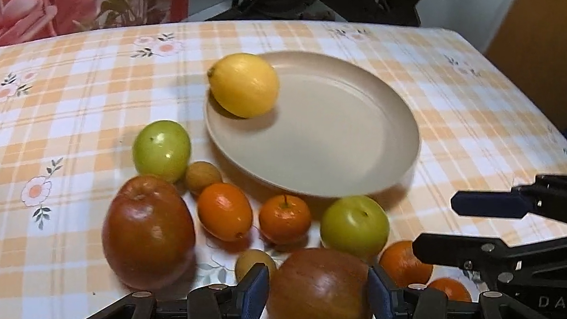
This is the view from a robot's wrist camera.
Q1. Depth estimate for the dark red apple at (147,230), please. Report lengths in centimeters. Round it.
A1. Around 17 centimeters.

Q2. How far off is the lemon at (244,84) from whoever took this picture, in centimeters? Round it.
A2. Around 27 centimeters.

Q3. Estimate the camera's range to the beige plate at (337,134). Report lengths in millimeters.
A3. Around 318 millimeters.

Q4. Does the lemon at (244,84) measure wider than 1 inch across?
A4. Yes.

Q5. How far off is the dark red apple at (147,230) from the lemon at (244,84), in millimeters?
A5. Around 150 millimeters.

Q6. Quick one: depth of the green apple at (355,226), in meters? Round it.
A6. Around 0.22 meters.

